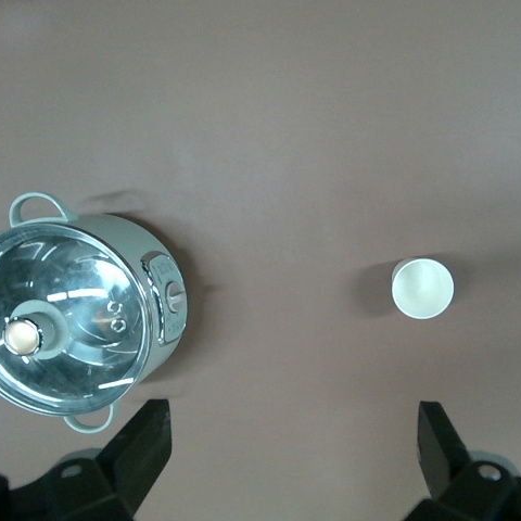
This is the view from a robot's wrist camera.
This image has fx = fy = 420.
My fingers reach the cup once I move 140 mm to the right, 6 mm up and 379 mm forward.
